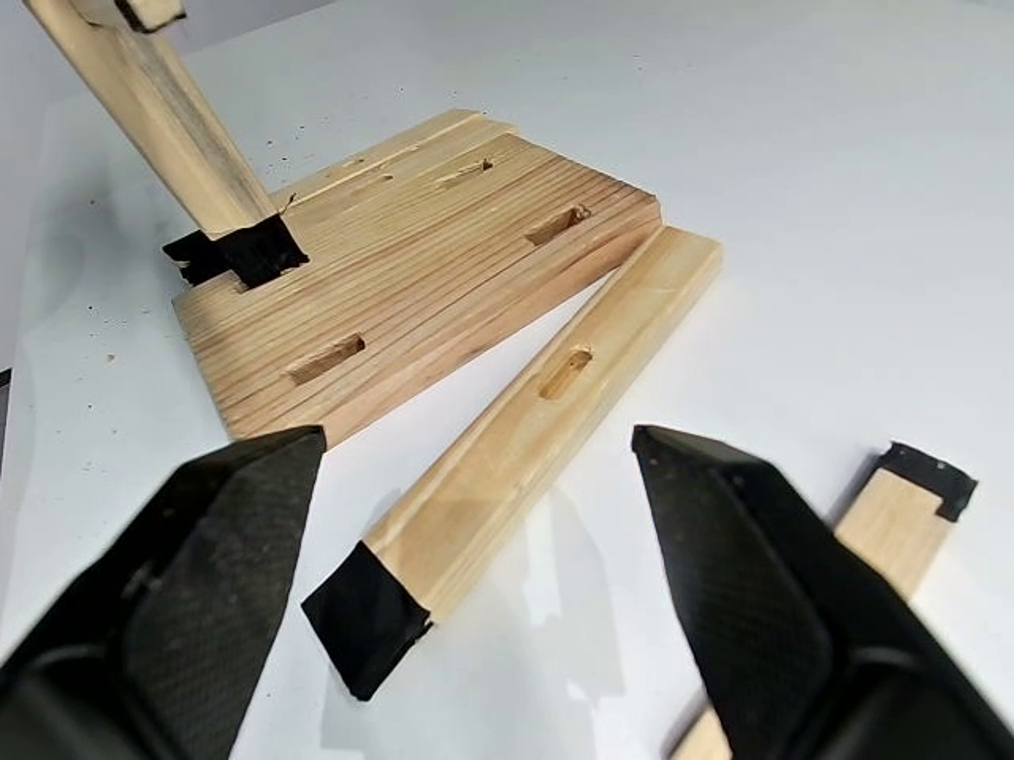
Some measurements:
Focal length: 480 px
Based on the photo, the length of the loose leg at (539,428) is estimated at 22 cm.
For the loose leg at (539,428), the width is 4 cm.
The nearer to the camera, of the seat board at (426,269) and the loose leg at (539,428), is the loose leg.
